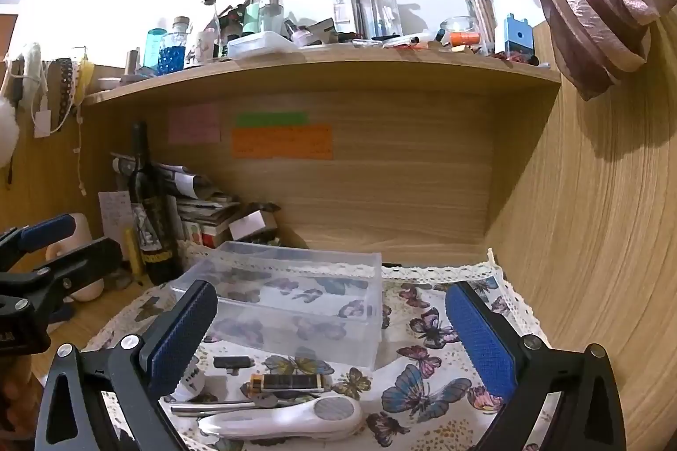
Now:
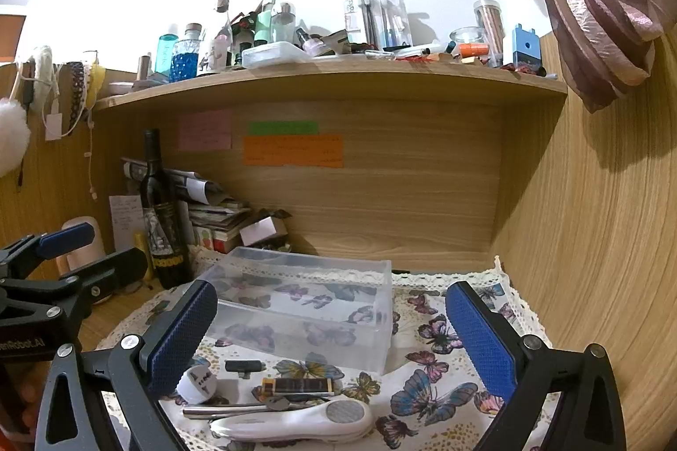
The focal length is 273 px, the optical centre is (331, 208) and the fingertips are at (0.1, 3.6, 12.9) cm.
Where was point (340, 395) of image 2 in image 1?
[329, 392]
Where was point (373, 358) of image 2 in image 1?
[364, 352]
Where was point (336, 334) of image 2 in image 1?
[326, 328]
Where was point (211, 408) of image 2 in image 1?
[199, 405]
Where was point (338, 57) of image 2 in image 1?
[325, 46]
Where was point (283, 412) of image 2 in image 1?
[272, 409]
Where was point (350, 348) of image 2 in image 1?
[340, 342]
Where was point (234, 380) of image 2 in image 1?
[222, 377]
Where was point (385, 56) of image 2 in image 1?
[373, 44]
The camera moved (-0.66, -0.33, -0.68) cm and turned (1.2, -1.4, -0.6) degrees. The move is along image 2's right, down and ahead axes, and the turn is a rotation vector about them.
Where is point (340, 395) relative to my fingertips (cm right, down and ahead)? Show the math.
Same point in image 1: (329, 392)
Lens distortion: too large to triangulate
Depth ≈ 24.2 cm
Right of the camera ≈ 1.0 cm
Down from the camera ≈ 20.0 cm
Offset = (right, down, depth) − fingertips = (1.0, 20.0, 24.2) − (0.1, 3.6, 12.9) = (0.9, 16.4, 11.3) cm
Between the fingers? no
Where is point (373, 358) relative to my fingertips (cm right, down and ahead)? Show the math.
Same point in image 1: (364, 352)
Lens distortion: too large to triangulate
Depth ≈ 27.2 cm
Right of the camera ≈ 4.8 cm
Down from the camera ≈ 16.9 cm
Offset = (right, down, depth) − fingertips = (4.8, 16.9, 27.2) − (0.1, 3.6, 12.9) = (4.7, 13.3, 14.3) cm
Between the fingers? no
